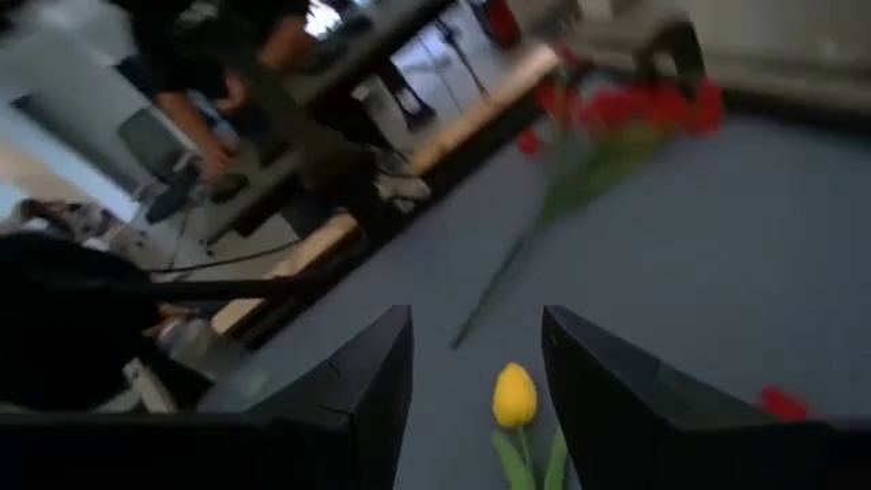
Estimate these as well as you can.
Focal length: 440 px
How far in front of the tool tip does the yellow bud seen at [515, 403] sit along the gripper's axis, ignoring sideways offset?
Roughly 17.3 centimetres.
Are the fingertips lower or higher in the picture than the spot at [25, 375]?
The fingertips are higher in the picture.
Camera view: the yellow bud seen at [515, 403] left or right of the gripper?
Right, that's it.
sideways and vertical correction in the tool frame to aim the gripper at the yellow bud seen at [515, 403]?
It's 4.6 centimetres to the right and 17.0 centimetres down in the gripper's frame.
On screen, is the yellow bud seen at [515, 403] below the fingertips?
Yes.
